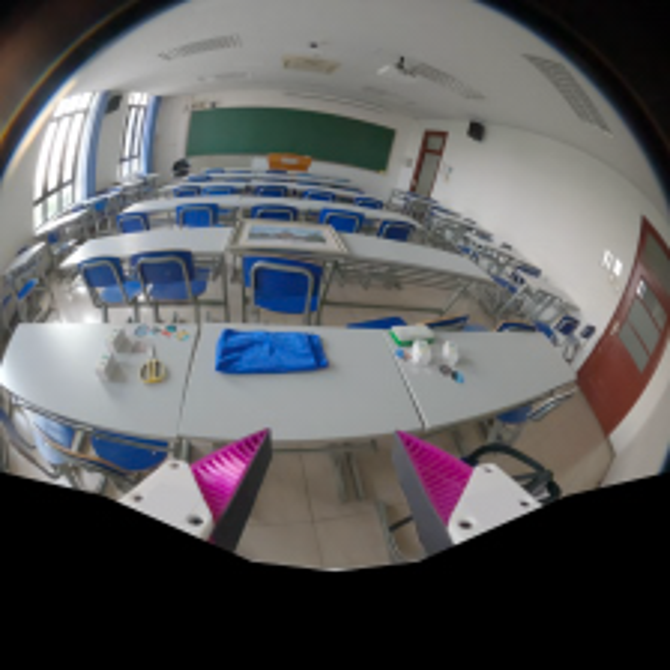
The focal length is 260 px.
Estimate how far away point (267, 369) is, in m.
0.661
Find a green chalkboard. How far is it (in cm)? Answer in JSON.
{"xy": [291, 133], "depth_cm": 516.9}
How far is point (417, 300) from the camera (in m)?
2.893
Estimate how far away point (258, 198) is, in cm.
215.9
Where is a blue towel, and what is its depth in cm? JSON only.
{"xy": [270, 354], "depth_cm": 70.0}
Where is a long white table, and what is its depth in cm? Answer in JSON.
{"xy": [330, 396], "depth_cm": 65.5}
